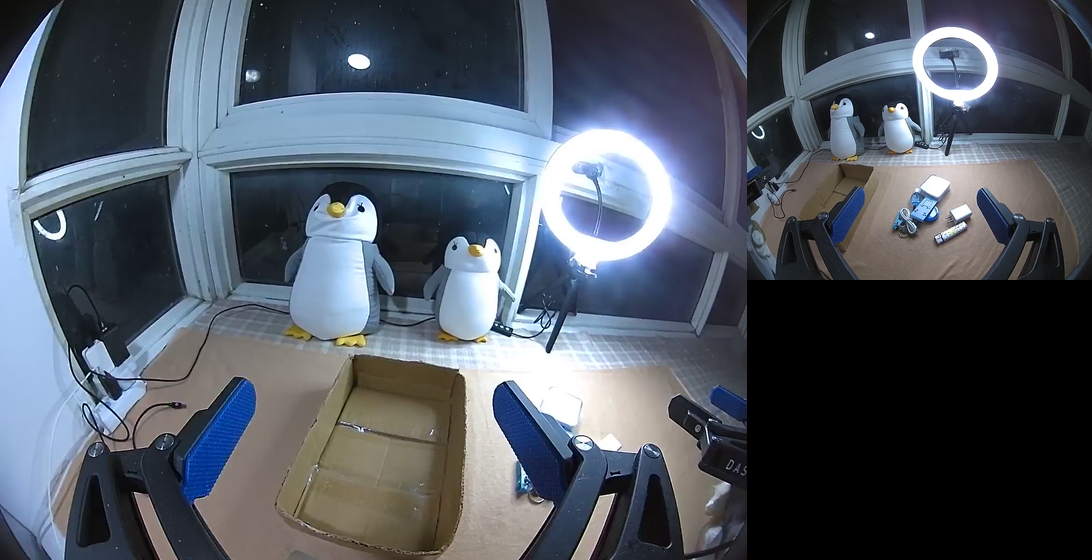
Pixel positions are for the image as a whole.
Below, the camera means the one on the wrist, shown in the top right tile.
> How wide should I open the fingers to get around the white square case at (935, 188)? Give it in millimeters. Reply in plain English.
The span of the white square case at (935, 188) from edge to edge is 74 mm.
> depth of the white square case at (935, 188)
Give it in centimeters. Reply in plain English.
From the lens, the white square case at (935, 188) is about 36.1 cm away.
